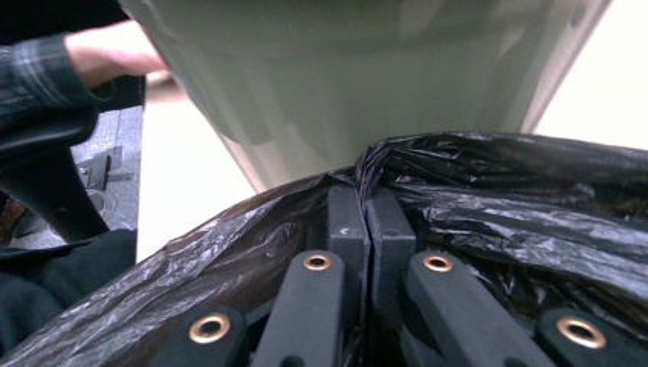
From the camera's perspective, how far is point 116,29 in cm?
34.7

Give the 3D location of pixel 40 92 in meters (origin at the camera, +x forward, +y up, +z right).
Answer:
(0.355, 0.098, -0.305)

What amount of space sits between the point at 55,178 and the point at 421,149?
511mm

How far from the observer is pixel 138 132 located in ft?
4.989

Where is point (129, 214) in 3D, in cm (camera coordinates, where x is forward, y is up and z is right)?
(120.8, -11.5, -71.0)

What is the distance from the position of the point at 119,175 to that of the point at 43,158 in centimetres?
105.5

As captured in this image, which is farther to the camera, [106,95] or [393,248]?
[106,95]

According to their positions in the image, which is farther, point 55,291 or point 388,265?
point 55,291

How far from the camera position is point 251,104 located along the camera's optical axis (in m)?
0.125

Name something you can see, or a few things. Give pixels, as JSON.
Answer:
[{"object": "bag", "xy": [488, 199]}]

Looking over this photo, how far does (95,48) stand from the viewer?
34.3 centimetres

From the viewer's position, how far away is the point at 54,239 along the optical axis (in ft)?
3.925

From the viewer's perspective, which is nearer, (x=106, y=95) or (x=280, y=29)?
(x=280, y=29)

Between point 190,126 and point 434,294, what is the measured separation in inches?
13.25

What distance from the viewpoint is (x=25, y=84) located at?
0.347 meters

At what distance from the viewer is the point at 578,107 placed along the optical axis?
287 millimetres

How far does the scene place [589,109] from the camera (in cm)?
28.5

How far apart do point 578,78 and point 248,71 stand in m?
0.338
